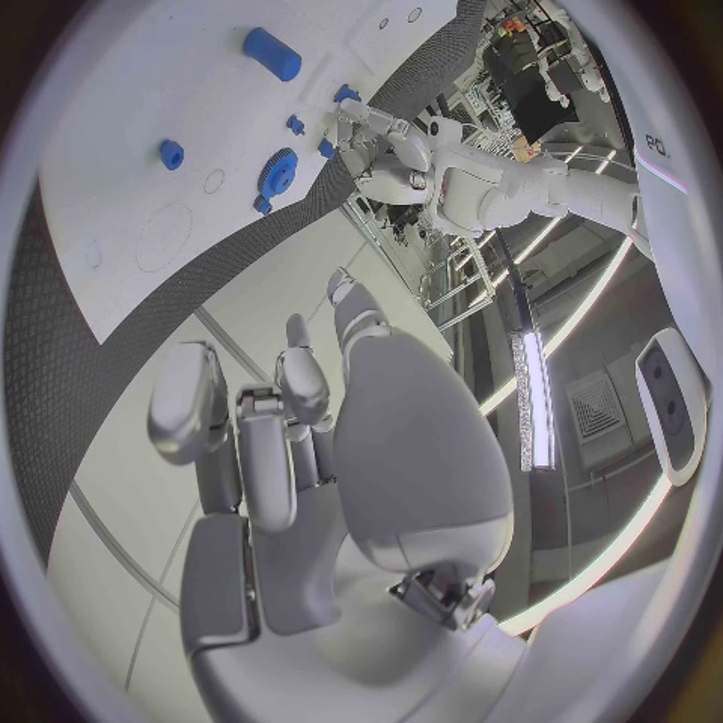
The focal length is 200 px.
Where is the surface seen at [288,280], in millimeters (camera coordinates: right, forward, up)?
(-389, 1111, 379)

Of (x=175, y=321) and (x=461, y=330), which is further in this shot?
(x=461, y=330)

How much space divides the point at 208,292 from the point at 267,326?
752mm

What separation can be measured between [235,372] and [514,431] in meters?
2.694

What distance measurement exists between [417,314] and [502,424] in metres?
1.701

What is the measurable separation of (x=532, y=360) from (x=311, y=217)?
803 millimetres

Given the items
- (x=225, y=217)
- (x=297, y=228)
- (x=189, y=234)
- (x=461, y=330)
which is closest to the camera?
(x=189, y=234)

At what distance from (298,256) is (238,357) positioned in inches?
23.33

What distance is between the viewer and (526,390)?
1.722 feet

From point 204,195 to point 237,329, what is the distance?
0.899 metres

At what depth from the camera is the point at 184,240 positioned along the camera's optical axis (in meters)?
0.160

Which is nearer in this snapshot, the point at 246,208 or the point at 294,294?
the point at 246,208

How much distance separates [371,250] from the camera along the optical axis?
1.423m

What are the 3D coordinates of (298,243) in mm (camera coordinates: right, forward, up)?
(-344, 1138, 583)

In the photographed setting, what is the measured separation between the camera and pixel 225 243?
9.93 inches

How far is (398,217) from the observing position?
6.321 feet

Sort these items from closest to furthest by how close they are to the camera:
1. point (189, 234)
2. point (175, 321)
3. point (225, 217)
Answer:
point (189, 234) < point (225, 217) < point (175, 321)

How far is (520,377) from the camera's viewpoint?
548 millimetres

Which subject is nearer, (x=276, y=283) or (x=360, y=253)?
(x=276, y=283)

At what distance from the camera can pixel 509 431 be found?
194.5 cm

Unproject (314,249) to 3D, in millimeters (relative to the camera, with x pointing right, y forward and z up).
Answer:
(-263, 1209, 578)

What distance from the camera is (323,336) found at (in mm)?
1264

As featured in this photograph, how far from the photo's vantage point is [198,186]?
126 mm
